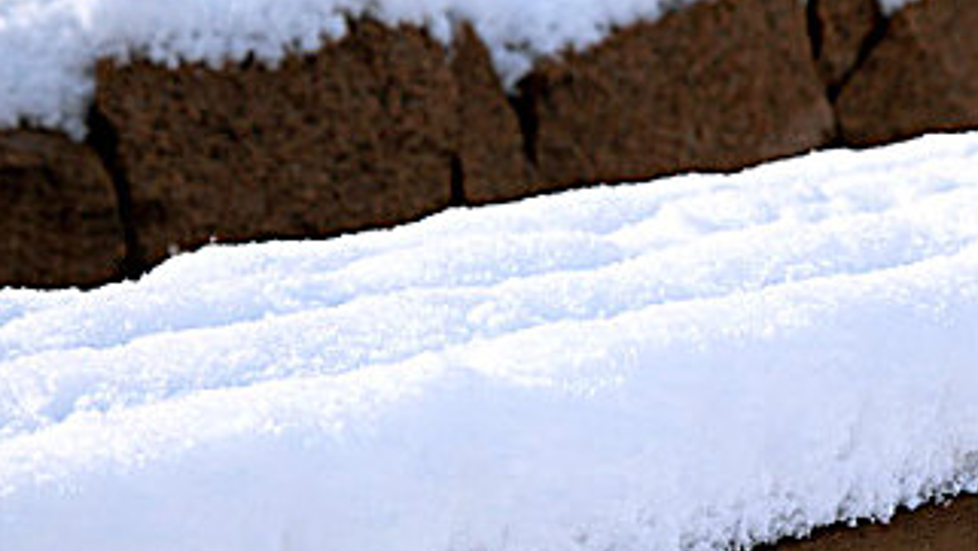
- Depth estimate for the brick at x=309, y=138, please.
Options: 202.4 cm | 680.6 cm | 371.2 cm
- 202.4 cm
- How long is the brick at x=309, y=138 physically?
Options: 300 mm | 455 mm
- 300 mm
